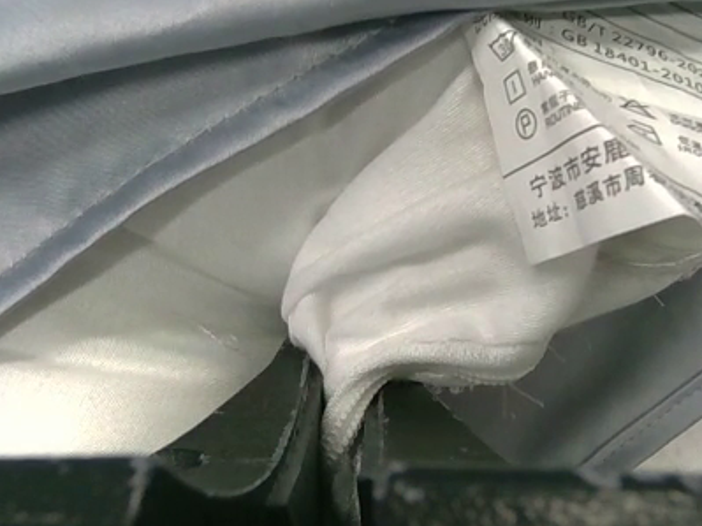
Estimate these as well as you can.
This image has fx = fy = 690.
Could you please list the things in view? White fabric, grey-blue fabric, a printed care label, dark gripper jaws
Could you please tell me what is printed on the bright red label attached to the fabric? The label is white, not red; it has Chinese text and care symbols.
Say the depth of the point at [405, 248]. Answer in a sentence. Looking through the camera, the point at [405, 248] is about 4.5 in away.
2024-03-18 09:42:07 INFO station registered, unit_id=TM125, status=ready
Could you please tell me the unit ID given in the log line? TM125
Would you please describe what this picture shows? A dark gripper is pinching a bunched piece of white fabric beside grey-blue cloth, with a white printed care label at the upper right.
